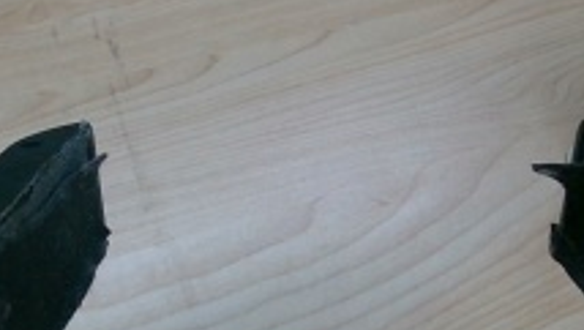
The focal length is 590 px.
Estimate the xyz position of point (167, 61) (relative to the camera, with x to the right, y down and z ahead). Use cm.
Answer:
(-6.3, -5.2, 30.0)

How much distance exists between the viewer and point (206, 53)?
0.306 metres

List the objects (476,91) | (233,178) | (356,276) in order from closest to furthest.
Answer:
(356,276)
(233,178)
(476,91)

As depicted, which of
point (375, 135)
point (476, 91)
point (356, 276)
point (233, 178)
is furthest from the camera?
point (476, 91)

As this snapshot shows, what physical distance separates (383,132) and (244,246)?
9.0 centimetres

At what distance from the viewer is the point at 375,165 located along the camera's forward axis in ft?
0.900

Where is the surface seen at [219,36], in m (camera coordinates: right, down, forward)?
(-0.038, -0.067, 0.312)

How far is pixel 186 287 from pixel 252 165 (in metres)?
0.064

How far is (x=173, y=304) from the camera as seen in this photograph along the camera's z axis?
228mm

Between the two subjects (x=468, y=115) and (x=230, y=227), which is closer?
(x=230, y=227)

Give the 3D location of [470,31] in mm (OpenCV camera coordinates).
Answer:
(100, -75, 332)

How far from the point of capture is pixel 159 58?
11.82 inches

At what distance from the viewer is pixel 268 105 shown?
0.950 ft

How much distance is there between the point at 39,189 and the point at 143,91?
212mm

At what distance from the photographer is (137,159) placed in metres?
0.264

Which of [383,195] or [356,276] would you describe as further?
[383,195]

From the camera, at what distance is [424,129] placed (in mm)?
289

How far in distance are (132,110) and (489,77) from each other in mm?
184

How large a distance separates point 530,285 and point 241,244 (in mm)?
122

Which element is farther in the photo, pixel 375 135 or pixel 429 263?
pixel 375 135

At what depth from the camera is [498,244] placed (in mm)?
256

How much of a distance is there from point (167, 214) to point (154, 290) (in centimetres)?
3.4

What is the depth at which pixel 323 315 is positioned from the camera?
0.231 metres
